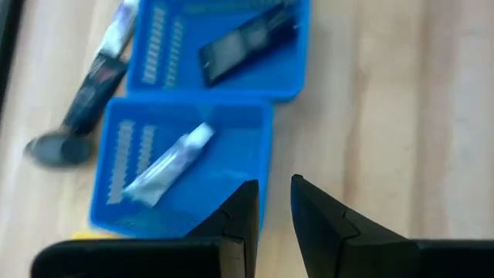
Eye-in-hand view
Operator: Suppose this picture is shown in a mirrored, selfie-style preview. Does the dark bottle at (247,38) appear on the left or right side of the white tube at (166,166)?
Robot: left
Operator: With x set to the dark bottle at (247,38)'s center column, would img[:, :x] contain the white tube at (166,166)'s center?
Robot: yes
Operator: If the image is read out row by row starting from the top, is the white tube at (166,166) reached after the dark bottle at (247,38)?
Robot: yes
